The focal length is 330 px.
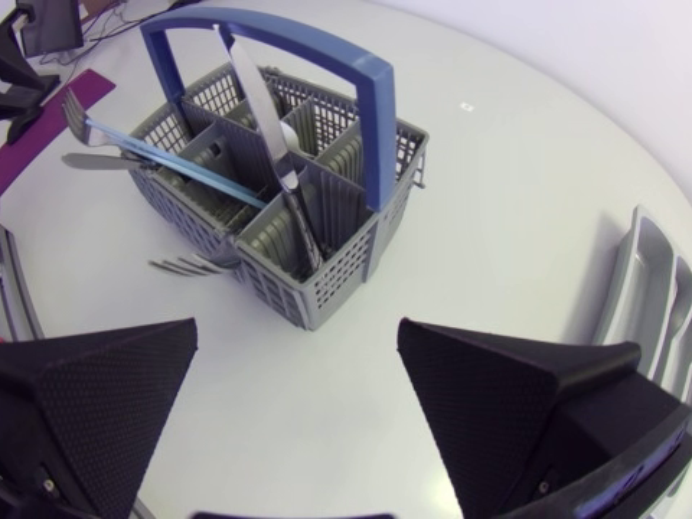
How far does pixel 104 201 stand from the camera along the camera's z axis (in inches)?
13.56

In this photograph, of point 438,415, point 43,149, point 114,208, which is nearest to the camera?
point 438,415

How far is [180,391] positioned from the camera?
251 millimetres

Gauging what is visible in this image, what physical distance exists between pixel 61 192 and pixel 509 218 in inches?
24.49

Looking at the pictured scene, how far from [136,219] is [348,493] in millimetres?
368

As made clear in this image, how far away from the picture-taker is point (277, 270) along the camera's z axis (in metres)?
0.177

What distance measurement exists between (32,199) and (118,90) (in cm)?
28.1

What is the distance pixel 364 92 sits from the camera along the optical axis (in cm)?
12.5

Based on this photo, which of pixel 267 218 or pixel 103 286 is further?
pixel 103 286

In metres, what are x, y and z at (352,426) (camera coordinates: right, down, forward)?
(0.009, 0.137, 0.246)

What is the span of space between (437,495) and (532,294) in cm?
20.9

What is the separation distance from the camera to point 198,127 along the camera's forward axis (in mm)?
271

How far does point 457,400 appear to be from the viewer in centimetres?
7.2

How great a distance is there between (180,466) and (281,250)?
0.704 feet

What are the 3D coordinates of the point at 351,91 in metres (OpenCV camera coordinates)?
(0.013, -0.240, 0.428)

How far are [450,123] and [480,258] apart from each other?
0.200m

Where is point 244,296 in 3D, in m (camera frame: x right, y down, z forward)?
(-0.094, 0.035, 0.294)

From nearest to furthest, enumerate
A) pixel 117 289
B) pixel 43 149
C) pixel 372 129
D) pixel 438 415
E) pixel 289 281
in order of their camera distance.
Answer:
pixel 438 415
pixel 372 129
pixel 289 281
pixel 117 289
pixel 43 149

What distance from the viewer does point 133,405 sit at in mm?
57

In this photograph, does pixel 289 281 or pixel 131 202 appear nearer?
pixel 289 281

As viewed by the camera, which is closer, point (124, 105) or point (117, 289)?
point (117, 289)

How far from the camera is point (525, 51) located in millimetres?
490

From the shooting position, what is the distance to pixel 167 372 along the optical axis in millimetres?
75
